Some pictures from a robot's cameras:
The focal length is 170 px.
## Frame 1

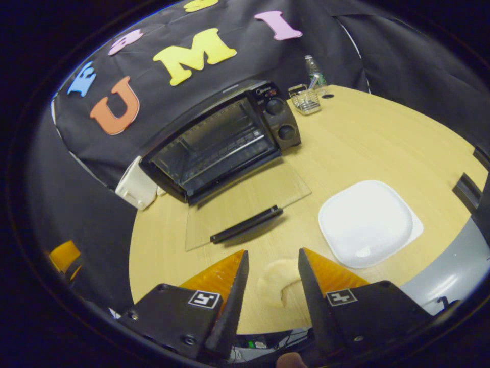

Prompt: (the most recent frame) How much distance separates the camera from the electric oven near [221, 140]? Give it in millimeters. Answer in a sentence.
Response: I'd say 490 mm.

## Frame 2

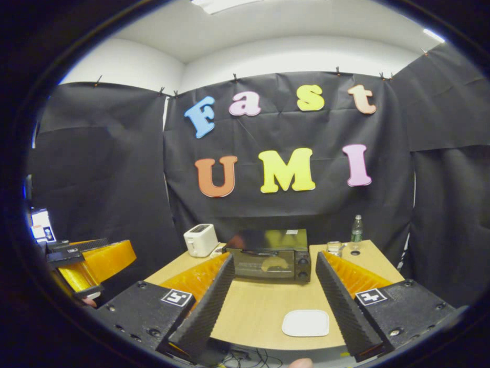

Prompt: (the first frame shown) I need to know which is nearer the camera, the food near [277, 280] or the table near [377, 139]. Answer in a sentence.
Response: The food is nearer the lens.

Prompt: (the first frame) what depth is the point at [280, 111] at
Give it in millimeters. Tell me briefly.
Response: Depth: 305 mm.

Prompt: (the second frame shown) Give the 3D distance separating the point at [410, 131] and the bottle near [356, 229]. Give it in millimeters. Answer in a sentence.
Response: It's about 920 mm.

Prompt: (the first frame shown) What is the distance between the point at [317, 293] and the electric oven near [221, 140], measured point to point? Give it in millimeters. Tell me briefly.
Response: Best guess: 491 mm.

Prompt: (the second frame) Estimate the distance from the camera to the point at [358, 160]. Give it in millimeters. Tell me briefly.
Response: Roughly 909 mm.

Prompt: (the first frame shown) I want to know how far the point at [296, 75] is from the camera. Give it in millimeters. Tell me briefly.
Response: Looks like 660 mm.

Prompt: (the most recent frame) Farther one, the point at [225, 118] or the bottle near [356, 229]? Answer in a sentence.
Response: The more distant is the point at [225, 118].

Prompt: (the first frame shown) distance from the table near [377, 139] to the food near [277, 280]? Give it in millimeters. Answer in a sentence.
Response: I'd say 383 mm.

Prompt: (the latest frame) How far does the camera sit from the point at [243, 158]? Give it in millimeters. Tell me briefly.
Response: 1150 mm or so.

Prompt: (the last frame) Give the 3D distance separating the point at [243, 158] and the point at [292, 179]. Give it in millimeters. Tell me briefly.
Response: Straight line: 368 mm.

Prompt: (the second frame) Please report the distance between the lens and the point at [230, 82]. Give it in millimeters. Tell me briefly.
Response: Roughly 1165 mm.

